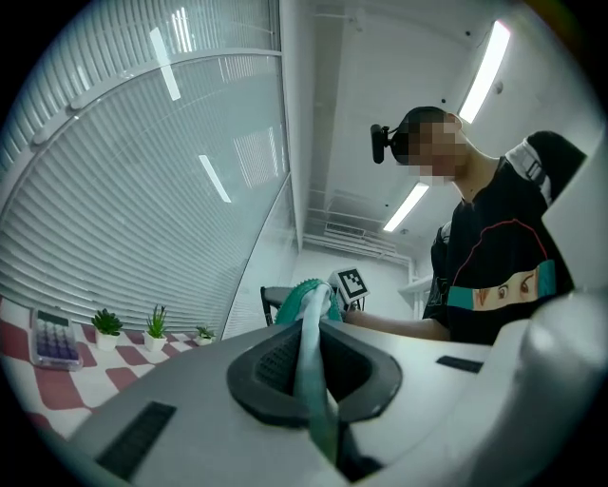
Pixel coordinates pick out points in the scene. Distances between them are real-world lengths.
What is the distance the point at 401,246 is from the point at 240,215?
3.707 m

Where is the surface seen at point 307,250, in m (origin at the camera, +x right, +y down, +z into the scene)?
(0.042, 0.122, 3.600)

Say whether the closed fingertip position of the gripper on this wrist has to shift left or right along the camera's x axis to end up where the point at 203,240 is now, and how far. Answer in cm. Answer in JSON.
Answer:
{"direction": "left", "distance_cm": 46.2}

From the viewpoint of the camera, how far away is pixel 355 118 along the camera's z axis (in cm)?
152.2

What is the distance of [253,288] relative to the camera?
1166 mm

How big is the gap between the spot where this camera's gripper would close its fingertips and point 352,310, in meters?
0.174

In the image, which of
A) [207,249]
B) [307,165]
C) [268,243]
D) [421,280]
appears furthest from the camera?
[421,280]

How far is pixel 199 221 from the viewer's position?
518 millimetres

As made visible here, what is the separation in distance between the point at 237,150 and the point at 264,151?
30.3 cm

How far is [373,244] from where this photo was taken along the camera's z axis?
322.7cm

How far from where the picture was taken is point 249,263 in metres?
1.019

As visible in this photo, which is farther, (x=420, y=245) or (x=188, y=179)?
(x=420, y=245)

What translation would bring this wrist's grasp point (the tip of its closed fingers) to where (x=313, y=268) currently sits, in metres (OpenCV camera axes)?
(0.187, 0.486, 3.231)

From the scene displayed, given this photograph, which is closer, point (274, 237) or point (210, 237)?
point (210, 237)

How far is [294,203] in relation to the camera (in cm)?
187.0

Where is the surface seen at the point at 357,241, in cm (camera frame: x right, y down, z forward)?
(121.7, -11.0, 324.7)

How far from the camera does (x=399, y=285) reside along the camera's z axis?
3.176m

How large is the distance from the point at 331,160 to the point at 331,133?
0.437m

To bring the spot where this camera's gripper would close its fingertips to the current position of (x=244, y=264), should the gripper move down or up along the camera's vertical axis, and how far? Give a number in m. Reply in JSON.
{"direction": "down", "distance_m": 0.082}

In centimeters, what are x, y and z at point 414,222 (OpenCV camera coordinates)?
(223.1, -48.7, 251.1)

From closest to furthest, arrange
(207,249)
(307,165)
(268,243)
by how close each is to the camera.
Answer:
(207,249), (268,243), (307,165)

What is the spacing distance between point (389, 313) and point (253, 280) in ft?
10.407

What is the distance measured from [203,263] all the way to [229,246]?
20.0 centimetres

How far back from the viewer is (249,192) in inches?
32.97

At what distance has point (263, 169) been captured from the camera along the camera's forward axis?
0.932 metres

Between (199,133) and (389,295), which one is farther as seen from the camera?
(389,295)

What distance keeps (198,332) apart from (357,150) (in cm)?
263.0
